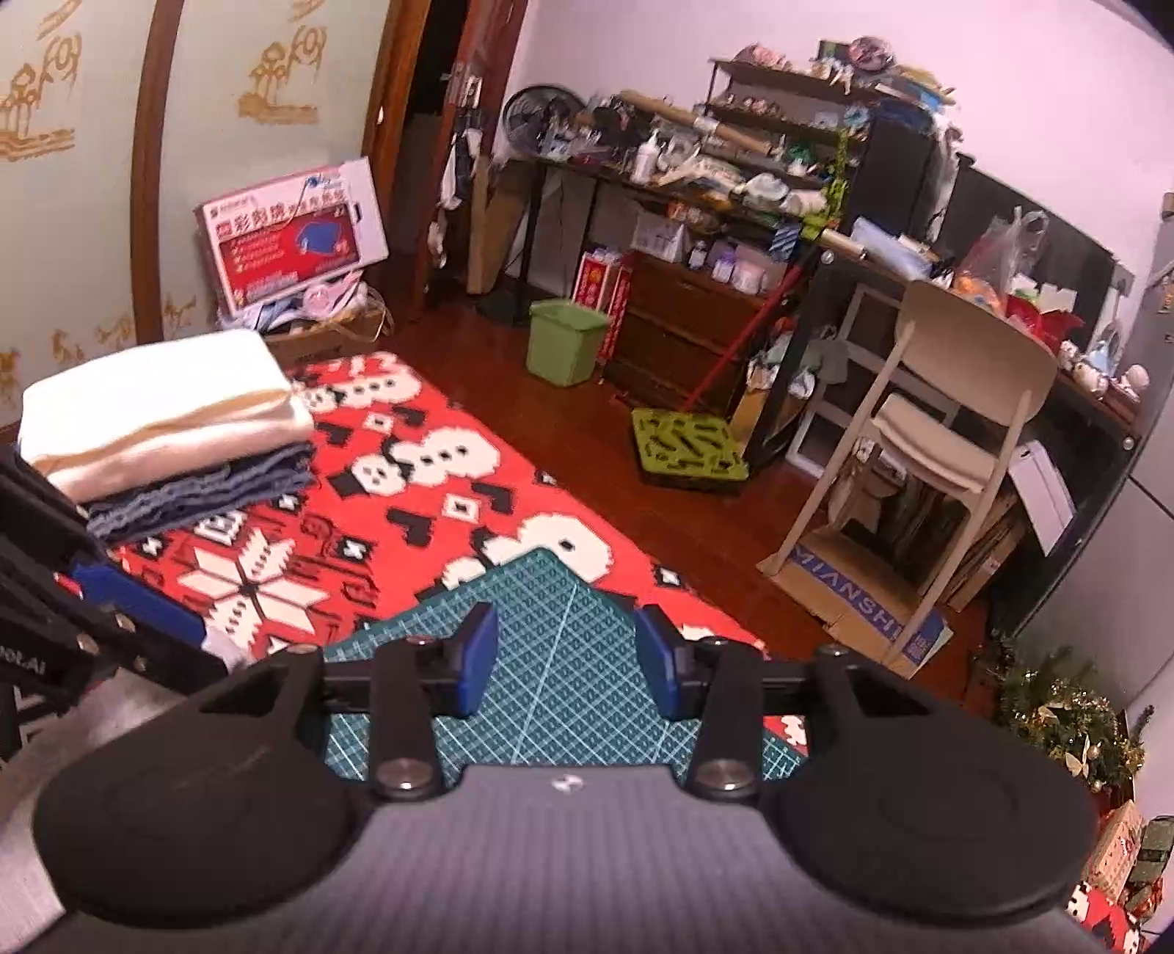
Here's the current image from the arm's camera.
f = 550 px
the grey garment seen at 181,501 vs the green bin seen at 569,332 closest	The grey garment.
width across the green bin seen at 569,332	23 centimeters.
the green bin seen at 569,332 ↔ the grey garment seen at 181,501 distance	147 centimeters.
